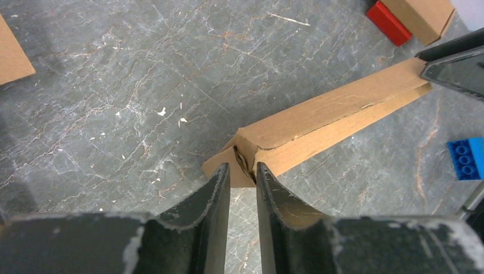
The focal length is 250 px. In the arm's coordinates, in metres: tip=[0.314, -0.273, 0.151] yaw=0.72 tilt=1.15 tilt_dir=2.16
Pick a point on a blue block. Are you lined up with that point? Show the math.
Blue block: pixel (466, 148)
Where the gripper would land if lowered vertically: (238, 170)
Offset right in the image ≈ 0.400 m
Offset up in the image ≈ 0.055 m
Image right, in the arm's axes = (cos(yaw), sin(yaw)) = (cos(0.72), sin(0.72)) = (0.752, 0.659)
Image up, in the arm's axes = (-sin(yaw), cos(yaw)) = (-0.659, 0.752)
Move = offset right × image right + offset up × image up = 0.400 × (0.752, 0.659) + 0.055 × (-0.659, 0.752) = (0.265, 0.305) m
Goal = tip + move = (0.314, -0.273) + (0.265, 0.305) = (0.579, 0.032) m
Length of the move = √(0.265² + 0.305²) = 0.404 m
Lined up (within 0.02 m)? 0.404 ≥ 0.02, so no
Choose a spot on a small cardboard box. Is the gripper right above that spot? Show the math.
Small cardboard box: pixel (289, 136)
Where the gripper would land if lowered vertically: (238, 170)
Offset right in the image ≈ 0.029 m
Offset up in the image ≈ 0.020 m
Image right, in the arm's axes = (cos(yaw), sin(yaw)) = (cos(0.72), sin(0.72)) = (0.752, 0.659)
Image up, in the arm's axes = (-sin(yaw), cos(yaw)) = (-0.659, 0.752)
Move = offset right × image right + offset up × image up = 0.029 × (0.752, 0.659) + 0.020 × (-0.659, 0.752) = (0.009, 0.034) m
Goal = tip + move = (0.314, -0.273) + (0.009, 0.034) = (0.323, -0.239) m
Length of the move = √(0.009² + 0.034²) = 0.035 m
Lined up (within 0.02 m)? 0.035 ≥ 0.02, so no
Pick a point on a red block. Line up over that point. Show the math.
Red block: pixel (392, 28)
Where the gripper would land if lowered vertically: (238, 170)
Offset right in the image ≈ 0.288 m
Offset up in the image ≈ 0.250 m
Image right, in the arm's axes = (cos(yaw), sin(yaw)) = (cos(0.72), sin(0.72)) = (0.752, 0.659)
Image up, in the arm's axes = (-sin(yaw), cos(yaw)) = (-0.659, 0.752)
Move = offset right × image right + offset up × image up = 0.288 × (0.752, 0.659) + 0.250 × (-0.659, 0.752) = (0.052, 0.378) m
Goal = tip + move = (0.314, -0.273) + (0.052, 0.378) = (0.366, 0.105) m
Length of the move = √(0.052² + 0.378²) = 0.382 m
Lined up before the move (within 0.02 m)? 0.382 ≥ 0.02, so no
